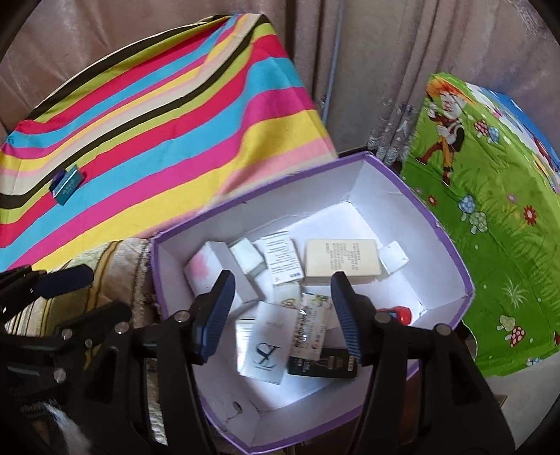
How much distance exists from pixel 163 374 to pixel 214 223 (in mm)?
202

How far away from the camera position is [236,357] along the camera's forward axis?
0.803 ft

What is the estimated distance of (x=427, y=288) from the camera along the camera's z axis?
10.03 inches

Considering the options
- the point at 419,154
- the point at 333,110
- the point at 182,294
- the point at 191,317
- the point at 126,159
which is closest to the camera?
the point at 191,317

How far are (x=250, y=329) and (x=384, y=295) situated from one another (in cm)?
19.7

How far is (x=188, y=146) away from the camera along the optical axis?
27.8 cm

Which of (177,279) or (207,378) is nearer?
(207,378)

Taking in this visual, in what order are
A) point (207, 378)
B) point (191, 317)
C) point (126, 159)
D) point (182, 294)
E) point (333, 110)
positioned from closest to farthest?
point (191, 317) < point (207, 378) < point (182, 294) < point (126, 159) < point (333, 110)

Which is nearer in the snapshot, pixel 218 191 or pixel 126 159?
pixel 218 191

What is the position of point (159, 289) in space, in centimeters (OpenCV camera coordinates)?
(-11.6, 6.0, 18.0)

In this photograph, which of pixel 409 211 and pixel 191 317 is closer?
pixel 191 317

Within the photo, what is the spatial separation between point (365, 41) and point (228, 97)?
594 millimetres

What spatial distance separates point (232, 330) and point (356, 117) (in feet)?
3.025

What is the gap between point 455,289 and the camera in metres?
0.201

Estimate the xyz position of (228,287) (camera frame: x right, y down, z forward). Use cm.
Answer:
(-2.7, 3.2, 11.1)

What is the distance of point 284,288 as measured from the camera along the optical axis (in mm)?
247

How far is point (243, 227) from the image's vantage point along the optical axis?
279 millimetres

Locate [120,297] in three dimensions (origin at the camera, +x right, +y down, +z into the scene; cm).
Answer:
(-14.0, 6.4, 14.6)

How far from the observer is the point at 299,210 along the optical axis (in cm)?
31.9

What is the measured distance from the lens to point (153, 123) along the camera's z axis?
32.0 cm

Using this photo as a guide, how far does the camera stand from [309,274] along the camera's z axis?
0.829 feet

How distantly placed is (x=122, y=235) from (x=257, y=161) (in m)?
0.186

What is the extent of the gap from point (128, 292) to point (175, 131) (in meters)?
0.263
